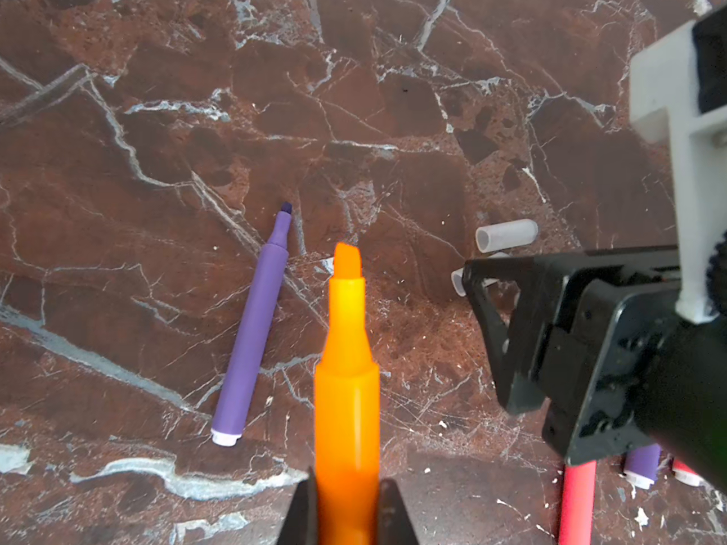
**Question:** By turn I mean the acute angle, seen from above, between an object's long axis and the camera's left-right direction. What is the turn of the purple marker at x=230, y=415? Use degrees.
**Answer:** 77

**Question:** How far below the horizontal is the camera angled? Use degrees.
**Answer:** 72

